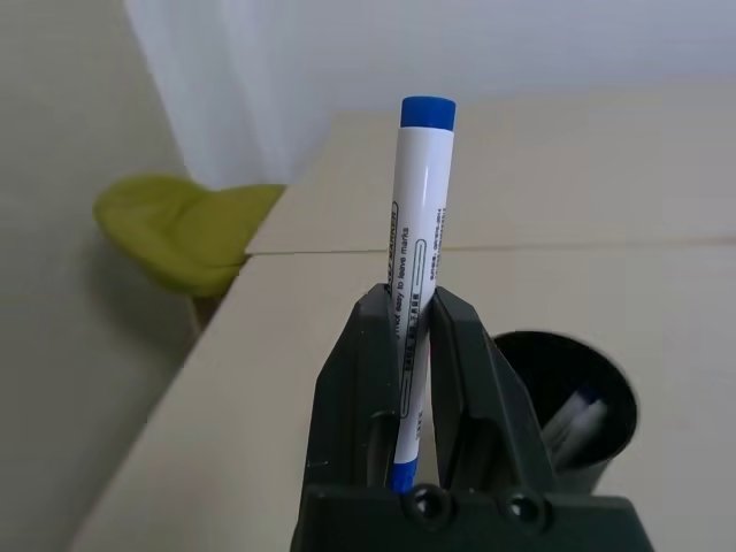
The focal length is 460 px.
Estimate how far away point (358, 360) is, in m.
0.09
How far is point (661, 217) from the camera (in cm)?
49.2
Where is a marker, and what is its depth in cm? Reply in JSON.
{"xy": [422, 219], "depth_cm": 11.4}
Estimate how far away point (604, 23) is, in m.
0.76
